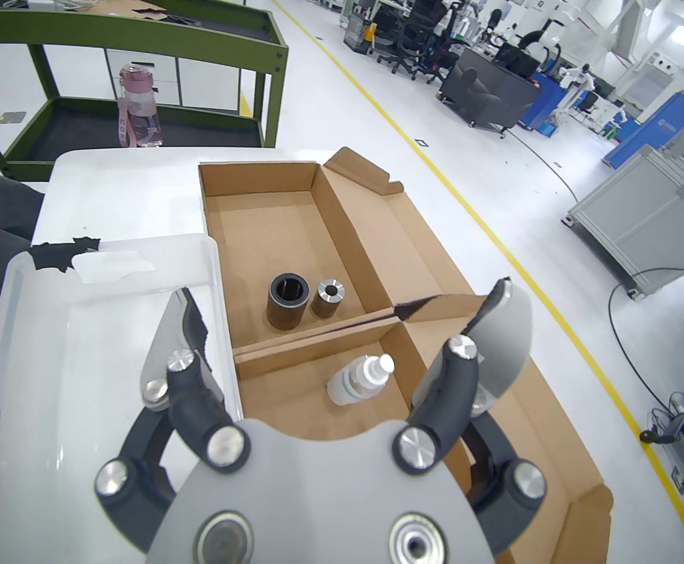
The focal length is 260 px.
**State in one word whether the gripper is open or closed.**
Open

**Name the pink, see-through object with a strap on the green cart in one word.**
Bottle

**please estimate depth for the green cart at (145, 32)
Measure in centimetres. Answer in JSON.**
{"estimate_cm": 42.2}

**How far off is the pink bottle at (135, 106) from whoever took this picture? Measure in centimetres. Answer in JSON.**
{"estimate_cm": 67.4}

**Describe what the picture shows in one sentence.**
A gripper is positioned over a white table with a plastic bin and open cardboard boxes holding two metal cylinders and a white bottle, in a workshop-like room.

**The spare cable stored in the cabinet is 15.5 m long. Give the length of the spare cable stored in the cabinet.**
The spare cable is 15.5 m long.

